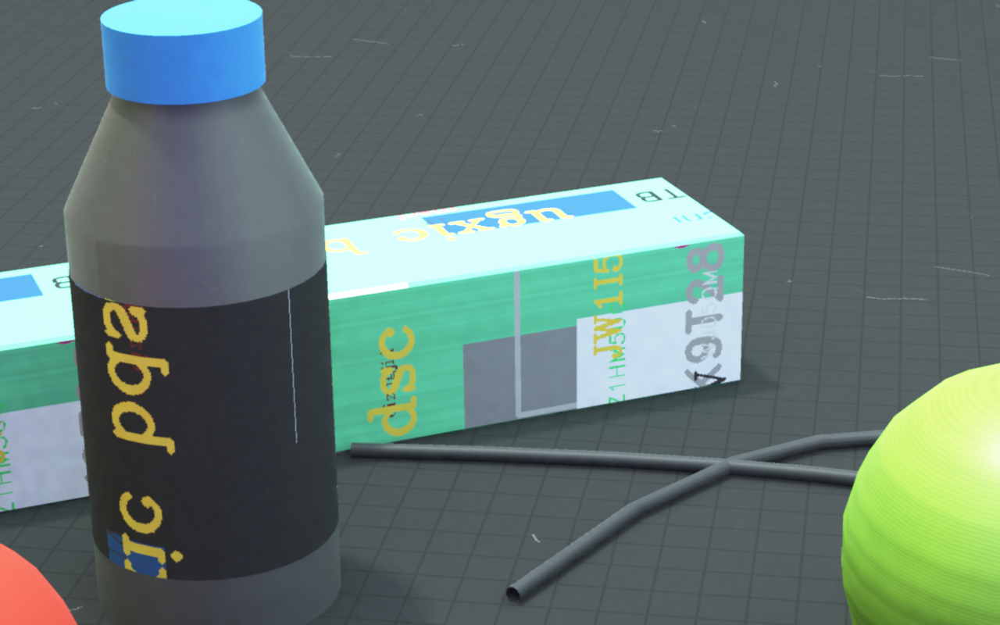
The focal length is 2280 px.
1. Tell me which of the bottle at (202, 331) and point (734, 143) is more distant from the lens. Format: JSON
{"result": "point (734, 143)"}
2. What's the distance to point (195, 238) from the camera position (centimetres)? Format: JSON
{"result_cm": 41.7}
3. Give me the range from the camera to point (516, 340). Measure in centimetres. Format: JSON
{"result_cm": 53.6}
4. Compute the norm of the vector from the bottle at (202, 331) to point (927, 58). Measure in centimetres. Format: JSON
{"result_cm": 46.9}
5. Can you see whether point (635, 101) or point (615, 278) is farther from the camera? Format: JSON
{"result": "point (635, 101)"}
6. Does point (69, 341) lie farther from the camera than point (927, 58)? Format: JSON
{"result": false}
